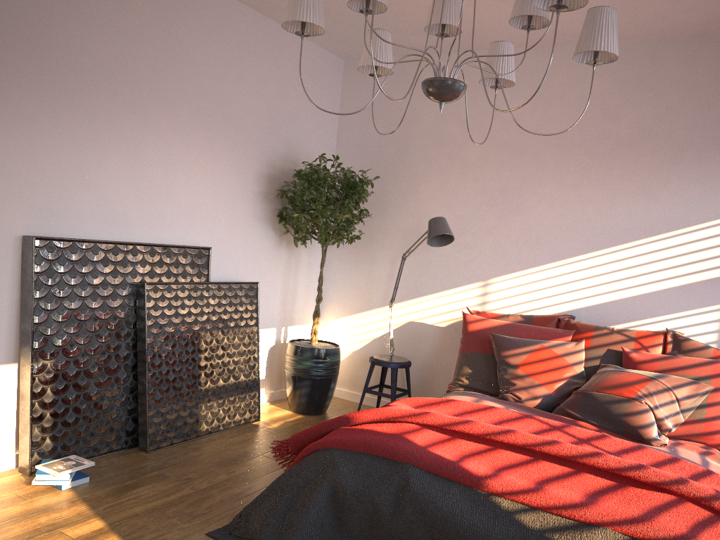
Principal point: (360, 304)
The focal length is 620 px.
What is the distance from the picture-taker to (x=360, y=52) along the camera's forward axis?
5087mm

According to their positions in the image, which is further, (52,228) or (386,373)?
(386,373)

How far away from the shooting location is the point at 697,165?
401cm

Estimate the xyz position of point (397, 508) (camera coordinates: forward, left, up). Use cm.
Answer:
(255, -15, -84)

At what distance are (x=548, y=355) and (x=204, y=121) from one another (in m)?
2.68

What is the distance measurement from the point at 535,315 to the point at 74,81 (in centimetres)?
321

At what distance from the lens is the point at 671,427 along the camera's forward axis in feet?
10.8

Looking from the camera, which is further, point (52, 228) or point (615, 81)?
point (615, 81)

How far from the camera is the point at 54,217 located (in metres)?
3.32

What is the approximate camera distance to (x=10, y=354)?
10.5 ft

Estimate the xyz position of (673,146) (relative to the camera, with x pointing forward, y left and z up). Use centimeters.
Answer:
(408, -205, 103)

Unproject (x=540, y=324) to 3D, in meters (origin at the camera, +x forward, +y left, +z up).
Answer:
(4.29, -1.24, -0.14)

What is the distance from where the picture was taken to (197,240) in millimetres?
4213

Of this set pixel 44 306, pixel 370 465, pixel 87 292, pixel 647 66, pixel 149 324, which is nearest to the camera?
pixel 370 465

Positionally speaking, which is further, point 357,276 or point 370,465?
point 357,276

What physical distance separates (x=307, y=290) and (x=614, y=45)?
11.6 feet

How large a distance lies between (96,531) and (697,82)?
430 cm

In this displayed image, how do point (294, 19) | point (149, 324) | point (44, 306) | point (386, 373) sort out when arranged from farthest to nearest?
point (386, 373) > point (149, 324) > point (44, 306) > point (294, 19)

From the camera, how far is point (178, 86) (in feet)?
12.8

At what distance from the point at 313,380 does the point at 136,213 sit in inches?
71.0

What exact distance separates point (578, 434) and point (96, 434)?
2.61m

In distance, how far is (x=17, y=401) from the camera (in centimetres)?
329

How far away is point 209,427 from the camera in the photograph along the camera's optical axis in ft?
13.6
